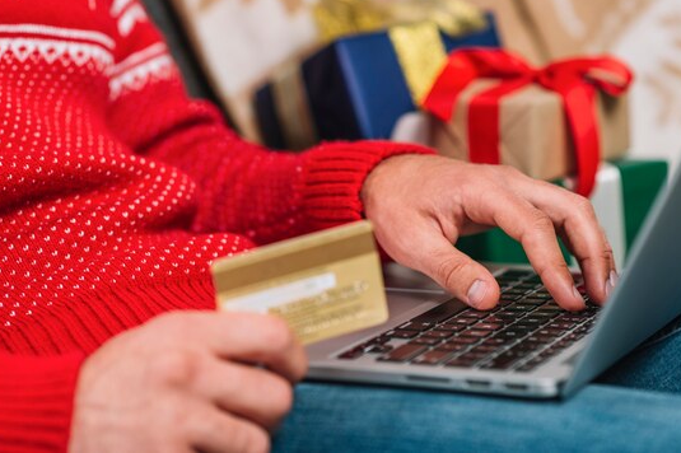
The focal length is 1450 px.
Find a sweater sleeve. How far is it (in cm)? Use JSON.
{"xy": [248, 166], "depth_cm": 103.5}
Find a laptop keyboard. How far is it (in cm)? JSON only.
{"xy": [485, 331], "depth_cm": 82.1}
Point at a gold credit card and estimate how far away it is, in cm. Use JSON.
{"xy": [309, 281], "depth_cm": 73.1}
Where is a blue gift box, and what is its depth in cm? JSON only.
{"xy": [354, 88], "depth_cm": 129.1}
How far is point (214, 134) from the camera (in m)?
1.072
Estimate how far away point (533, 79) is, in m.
1.286
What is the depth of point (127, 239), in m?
0.906
